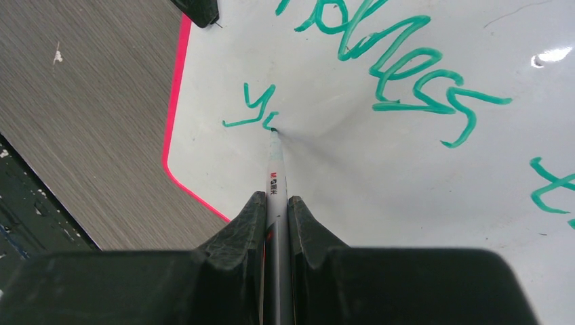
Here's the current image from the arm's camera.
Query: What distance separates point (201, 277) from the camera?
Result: About 42mm.
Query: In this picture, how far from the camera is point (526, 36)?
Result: About 102mm.
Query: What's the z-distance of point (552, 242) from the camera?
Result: Depth: 144mm.
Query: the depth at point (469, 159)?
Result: The depth is 138mm.
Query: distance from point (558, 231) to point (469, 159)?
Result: About 56mm, straight-line.
